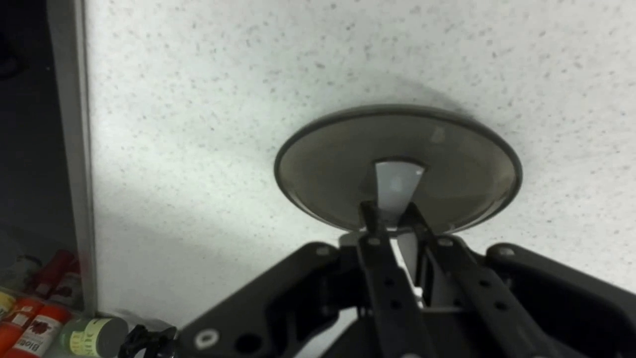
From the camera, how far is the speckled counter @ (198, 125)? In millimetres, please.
187 mm
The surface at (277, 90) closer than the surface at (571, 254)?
yes
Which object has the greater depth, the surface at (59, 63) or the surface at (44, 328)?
the surface at (44, 328)
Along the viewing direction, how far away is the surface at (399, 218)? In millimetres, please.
166 mm
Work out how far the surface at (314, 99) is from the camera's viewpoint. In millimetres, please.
163 mm
